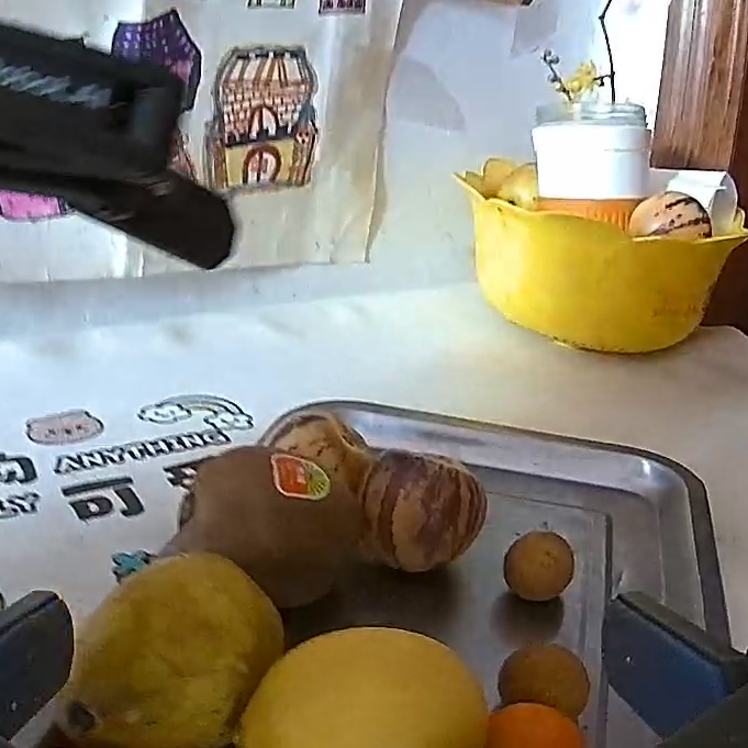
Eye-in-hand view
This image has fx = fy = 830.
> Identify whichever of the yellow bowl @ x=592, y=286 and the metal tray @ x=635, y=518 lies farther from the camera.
The yellow bowl is the more distant one.
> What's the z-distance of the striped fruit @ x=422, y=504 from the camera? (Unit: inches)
11.4 inches or so.
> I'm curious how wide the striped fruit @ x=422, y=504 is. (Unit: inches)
1.8 inches wide.
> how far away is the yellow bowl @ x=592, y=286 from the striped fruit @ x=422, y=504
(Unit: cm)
roughly 26.5 centimetres
